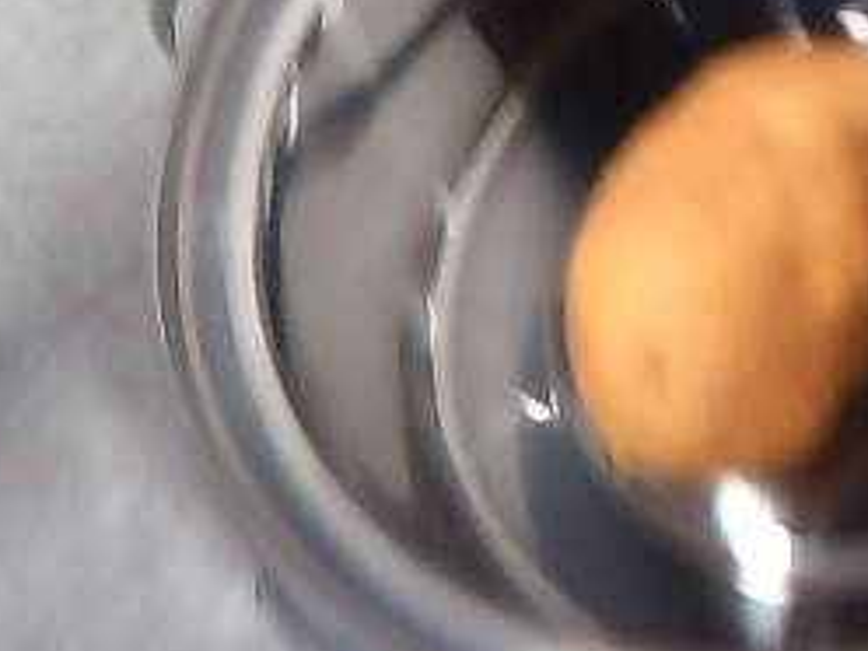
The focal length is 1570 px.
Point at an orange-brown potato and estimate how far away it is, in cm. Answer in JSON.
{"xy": [750, 264], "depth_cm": 29.0}
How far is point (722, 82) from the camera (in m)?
0.314
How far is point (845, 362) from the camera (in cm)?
29.8
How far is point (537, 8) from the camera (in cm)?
36.9
